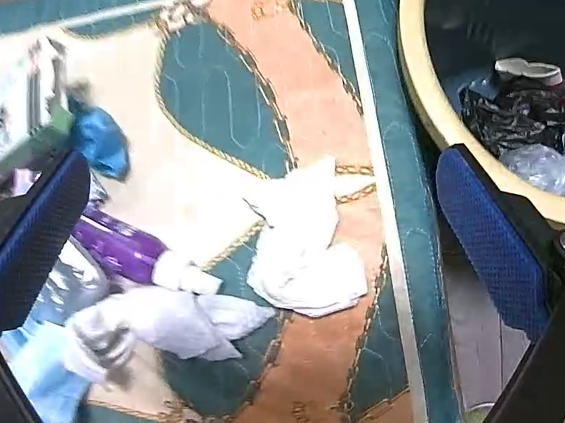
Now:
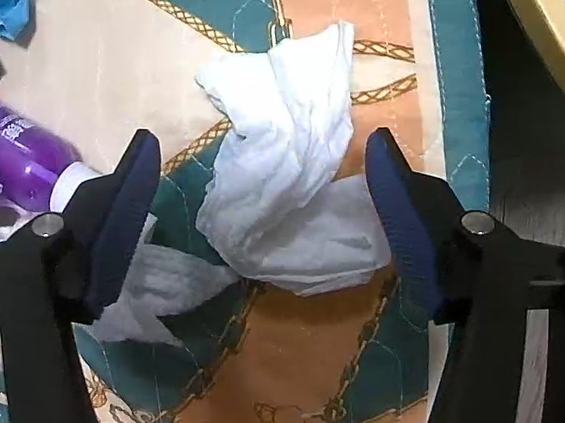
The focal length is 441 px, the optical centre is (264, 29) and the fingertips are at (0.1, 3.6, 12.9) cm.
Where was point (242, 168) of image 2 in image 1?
[273, 245]
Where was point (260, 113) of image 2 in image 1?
[282, 213]
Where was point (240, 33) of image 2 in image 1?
[267, 167]
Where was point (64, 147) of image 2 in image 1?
[158, 242]
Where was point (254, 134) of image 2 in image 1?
[280, 225]
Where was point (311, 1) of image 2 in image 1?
[309, 146]
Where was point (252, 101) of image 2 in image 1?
[277, 206]
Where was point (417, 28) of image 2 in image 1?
[374, 155]
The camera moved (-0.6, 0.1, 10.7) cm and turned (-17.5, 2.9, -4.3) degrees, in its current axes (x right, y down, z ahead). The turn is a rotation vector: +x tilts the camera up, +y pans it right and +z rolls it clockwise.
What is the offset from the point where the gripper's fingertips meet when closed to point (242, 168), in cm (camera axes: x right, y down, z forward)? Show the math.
Match in image 1: (273, 245)
Lens distortion: too large to triangulate
Estimated depth ≈ 13.5 cm
Right of the camera = (x − centre x) × depth ÷ focal length = (242 − 264) × 13.5 ÷ 441 = -0.7 cm
Down from the camera = (y − centre y) × depth ÷ focal length = (168 − 29) × 13.5 ÷ 441 = 4.3 cm
From the fingertips = (right, down, depth) − fingertips = (-0.7, 4.3, 13.5) − (0.1, 3.6, 12.9) = (-0.8, 0.7, 0.6) cm
Would closing now pinch that exact spot? yes
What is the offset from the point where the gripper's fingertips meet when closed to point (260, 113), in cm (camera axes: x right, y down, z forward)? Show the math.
Match in image 1: (282, 213)
Lens distortion: too large to triangulate
Estimated depth ≈ 14.4 cm
Right of the camera = (x − centre x) × depth ÷ focal length = (260 − 264) × 14.4 ÷ 441 = -0.1 cm
Down from the camera = (y − centre y) × depth ÷ focal length = (113 − 29) × 14.4 ÷ 441 = 2.7 cm
From the fingertips = (right, down, depth) − fingertips = (-0.1, 2.7, 14.4) − (0.1, 3.6, 12.9) = (-0.2, -0.9, 1.5) cm
Would closing now pinch that exact spot? no
